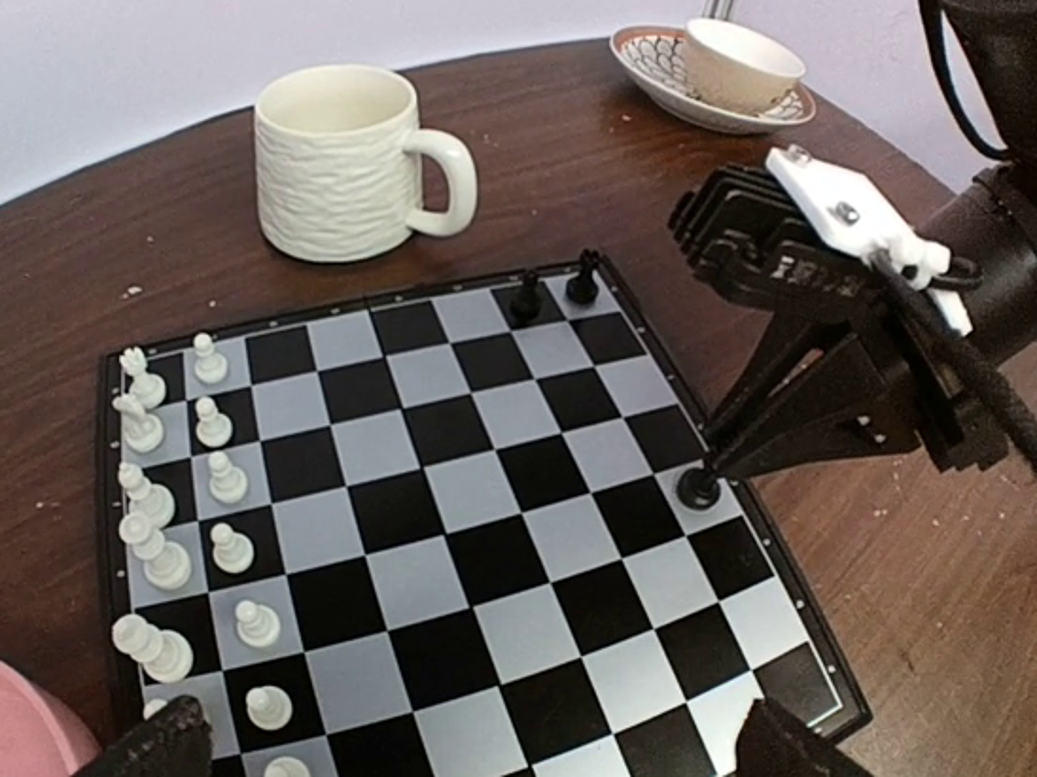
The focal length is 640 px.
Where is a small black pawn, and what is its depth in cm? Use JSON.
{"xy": [525, 305], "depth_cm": 31.9}
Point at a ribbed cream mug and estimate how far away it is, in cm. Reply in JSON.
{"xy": [341, 140], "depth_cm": 29.3}
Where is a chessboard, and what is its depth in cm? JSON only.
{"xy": [525, 649], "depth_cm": 22.2}
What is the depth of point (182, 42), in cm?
41.4
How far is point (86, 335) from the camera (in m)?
0.313
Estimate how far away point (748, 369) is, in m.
0.218
